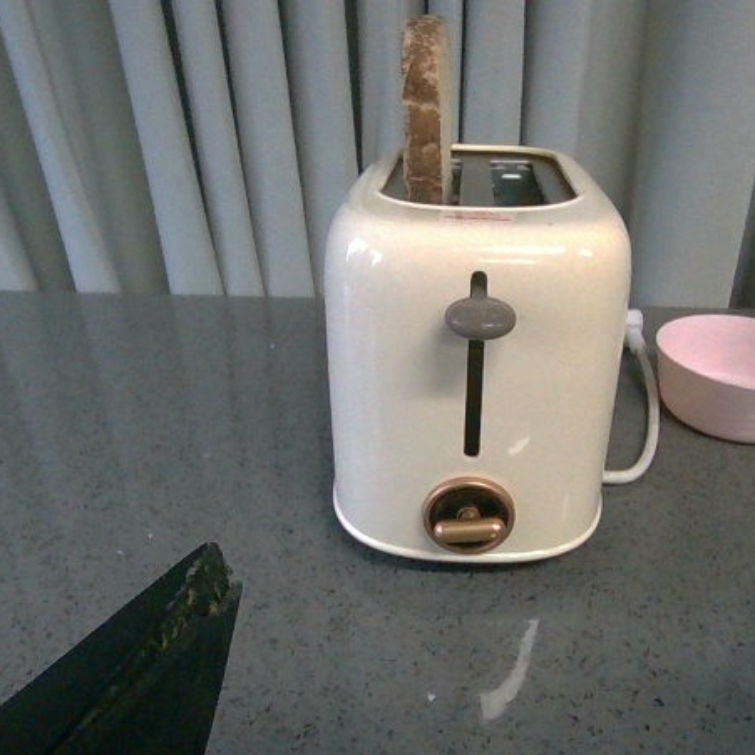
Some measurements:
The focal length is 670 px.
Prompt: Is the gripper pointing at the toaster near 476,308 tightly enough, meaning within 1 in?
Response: Yes.

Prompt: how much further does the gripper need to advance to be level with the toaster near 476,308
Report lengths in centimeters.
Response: 13.6 cm.

